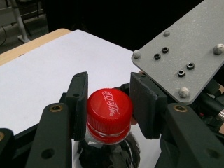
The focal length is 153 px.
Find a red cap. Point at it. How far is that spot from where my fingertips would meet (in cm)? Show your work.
Where the fingertips would meet: pixel (112, 86), depth ~ 11.2 cm
Red cap: pixel (109, 107), depth ~ 9.1 cm
Forward = object depth - fingertip depth = 9.1 - 11.2 = -2.1 cm
Right of the fingertips ~ -0.3 cm
Down from the fingertips ~ 1.3 cm
Total distance = sqrt(forward**2 + right**2 + down**2) = sqrt((-2.1)**2 + (-0.3)**2 + 1.3**2) = 2.5 cm
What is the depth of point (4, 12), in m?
1.444
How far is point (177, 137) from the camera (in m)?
0.061
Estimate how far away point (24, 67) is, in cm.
45.3
